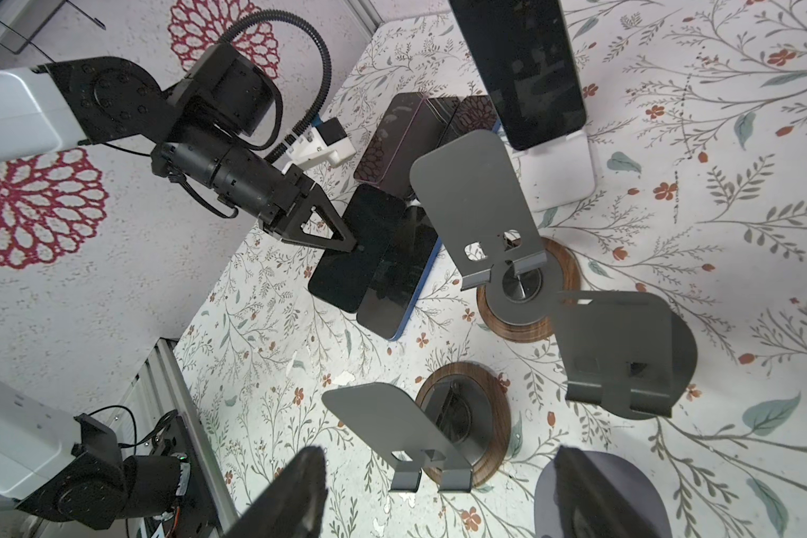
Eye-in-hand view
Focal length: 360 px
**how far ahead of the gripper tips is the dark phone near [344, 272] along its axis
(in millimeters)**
339 mm.

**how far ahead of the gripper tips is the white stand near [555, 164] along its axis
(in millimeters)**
285 mm.

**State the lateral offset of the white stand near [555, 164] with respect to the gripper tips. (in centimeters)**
Right: 11.5 cm.

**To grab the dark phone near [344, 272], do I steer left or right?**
Left.

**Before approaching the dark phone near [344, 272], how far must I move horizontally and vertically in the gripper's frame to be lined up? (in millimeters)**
Left: 119 mm, down: 125 mm.

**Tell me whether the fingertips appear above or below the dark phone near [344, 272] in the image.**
Below.

